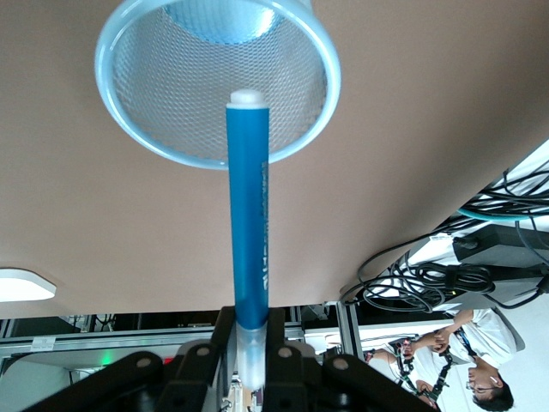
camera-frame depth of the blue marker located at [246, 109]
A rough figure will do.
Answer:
about 101 mm
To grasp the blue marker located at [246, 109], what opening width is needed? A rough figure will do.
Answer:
about 13 mm
